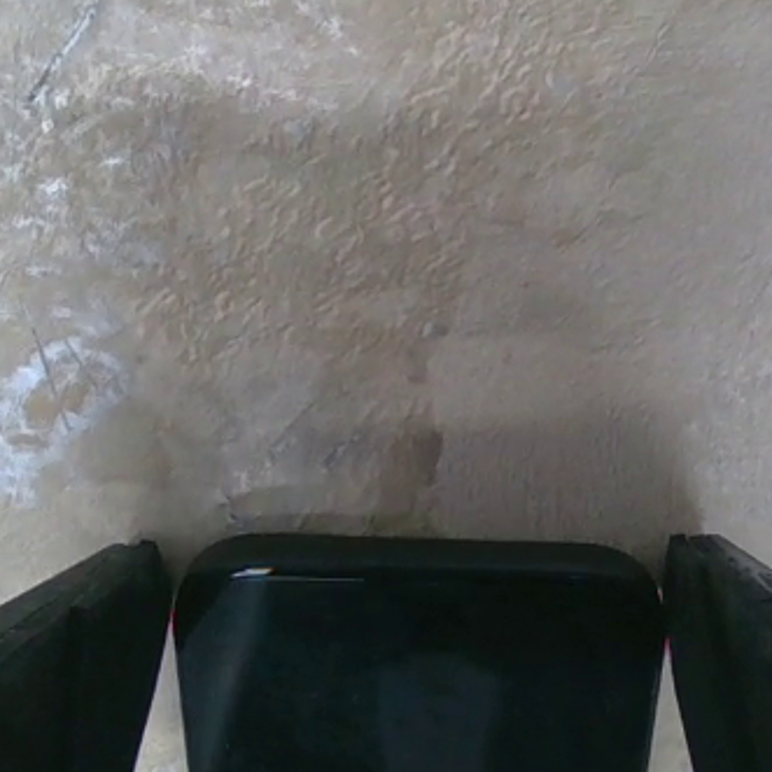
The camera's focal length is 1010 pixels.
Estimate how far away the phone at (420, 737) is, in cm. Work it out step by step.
Physical span ≈ 7.0 cm
Edge pixels: (185, 737), (649, 737)
Apparent span = 649 - 185 = 464 px
Distance from the camera = focal length × physical span / apparent span = 1010 × 7.0 / 464 = 15.2 cm
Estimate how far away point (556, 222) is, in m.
0.132
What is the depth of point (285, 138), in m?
0.127
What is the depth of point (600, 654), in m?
0.147
